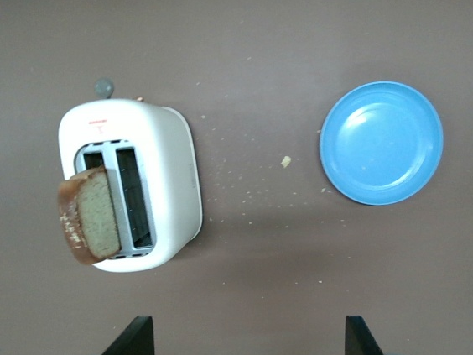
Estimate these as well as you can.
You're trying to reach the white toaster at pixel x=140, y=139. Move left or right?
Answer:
left
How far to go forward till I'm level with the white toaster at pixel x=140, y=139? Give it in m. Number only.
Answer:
0.241
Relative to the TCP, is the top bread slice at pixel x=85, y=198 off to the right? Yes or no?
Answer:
no
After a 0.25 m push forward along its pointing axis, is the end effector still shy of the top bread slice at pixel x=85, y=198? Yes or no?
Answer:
no
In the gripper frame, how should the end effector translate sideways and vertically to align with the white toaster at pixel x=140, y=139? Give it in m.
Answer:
0.149 to the left, then 0.115 up
